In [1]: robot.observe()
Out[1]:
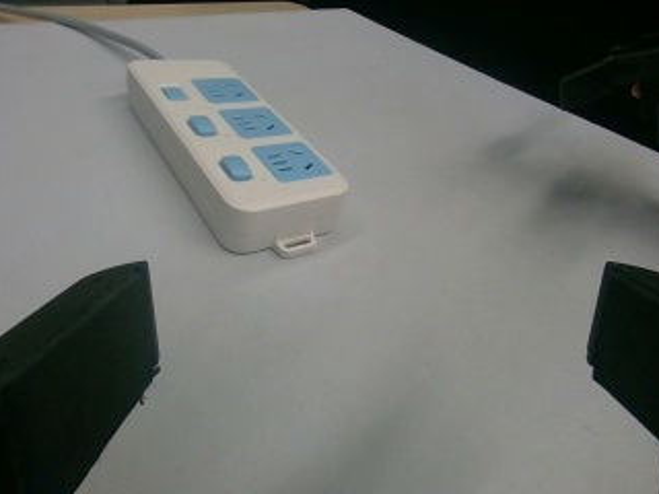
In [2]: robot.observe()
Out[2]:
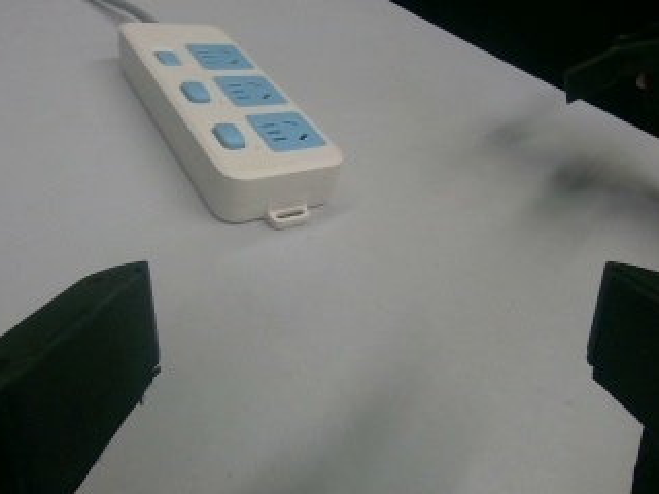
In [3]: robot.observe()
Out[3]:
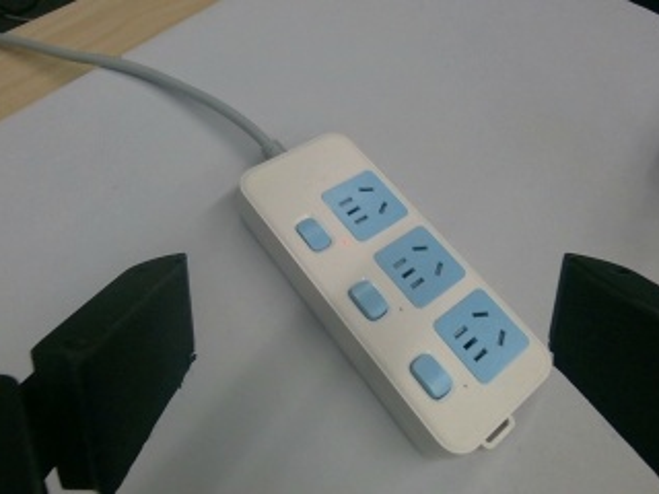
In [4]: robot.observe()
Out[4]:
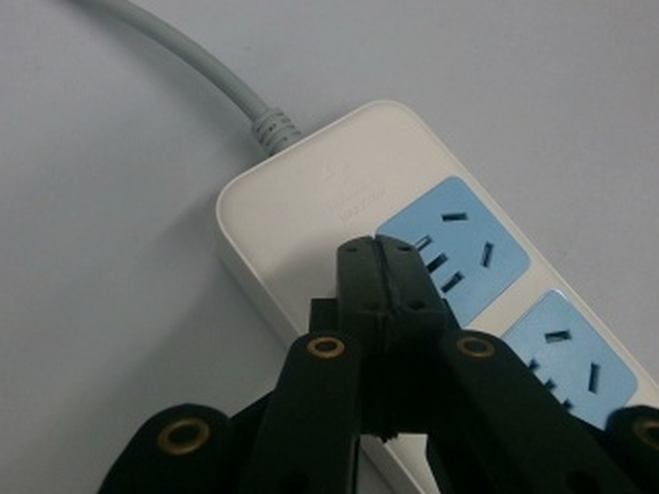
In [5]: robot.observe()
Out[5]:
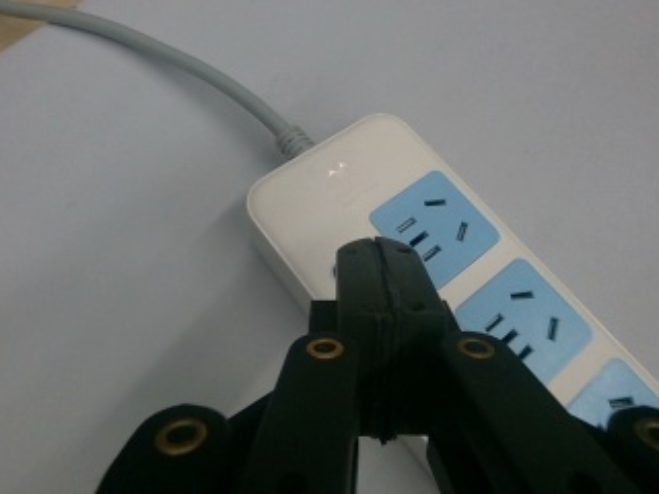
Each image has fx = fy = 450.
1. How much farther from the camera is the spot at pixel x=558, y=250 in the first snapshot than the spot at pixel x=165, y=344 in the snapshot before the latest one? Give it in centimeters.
17.3
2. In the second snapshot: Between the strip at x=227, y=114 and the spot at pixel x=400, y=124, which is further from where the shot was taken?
spot at pixel x=400, y=124
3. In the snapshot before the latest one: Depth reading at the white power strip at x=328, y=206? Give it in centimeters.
11.9
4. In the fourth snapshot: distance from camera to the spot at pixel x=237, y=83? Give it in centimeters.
14.3
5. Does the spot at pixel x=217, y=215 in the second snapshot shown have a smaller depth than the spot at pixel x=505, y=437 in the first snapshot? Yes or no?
no
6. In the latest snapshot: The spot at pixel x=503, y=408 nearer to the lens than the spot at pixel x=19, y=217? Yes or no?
yes
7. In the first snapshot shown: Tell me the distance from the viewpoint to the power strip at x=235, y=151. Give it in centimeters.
23.6
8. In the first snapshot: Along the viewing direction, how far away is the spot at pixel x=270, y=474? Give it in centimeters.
14.8
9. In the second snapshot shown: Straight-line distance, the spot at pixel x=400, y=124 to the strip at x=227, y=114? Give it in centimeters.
15.9
